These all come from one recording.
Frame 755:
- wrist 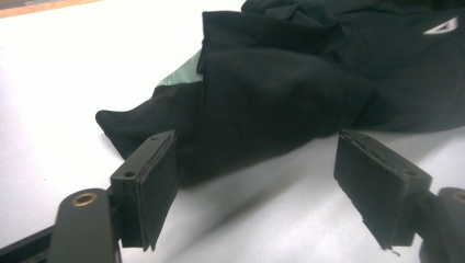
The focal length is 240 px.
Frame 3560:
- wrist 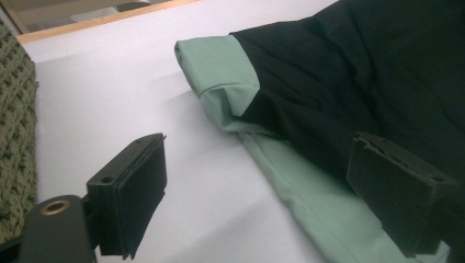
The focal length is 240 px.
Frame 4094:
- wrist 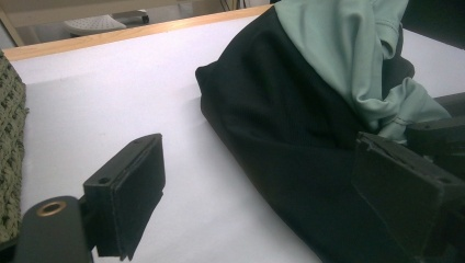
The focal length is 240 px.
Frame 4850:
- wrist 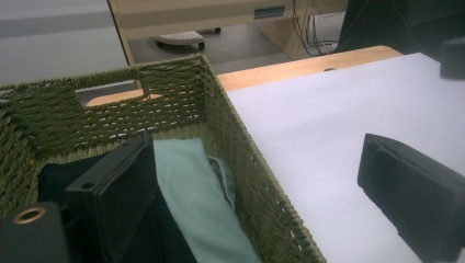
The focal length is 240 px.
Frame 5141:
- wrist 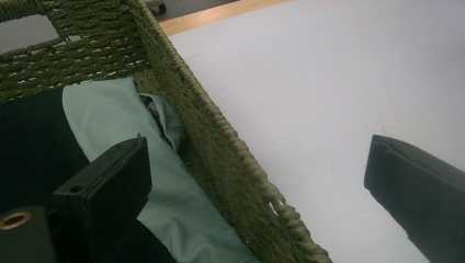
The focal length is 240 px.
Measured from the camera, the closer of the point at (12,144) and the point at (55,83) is the point at (12,144).
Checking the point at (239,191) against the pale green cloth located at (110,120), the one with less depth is the point at (239,191).
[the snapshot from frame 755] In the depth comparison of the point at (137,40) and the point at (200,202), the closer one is the point at (200,202).
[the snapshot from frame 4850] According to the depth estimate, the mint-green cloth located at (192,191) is 0.24 m from the camera.
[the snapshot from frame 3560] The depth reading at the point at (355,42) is 0.23 m.
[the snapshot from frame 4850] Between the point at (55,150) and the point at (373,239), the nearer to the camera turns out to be the point at (373,239).
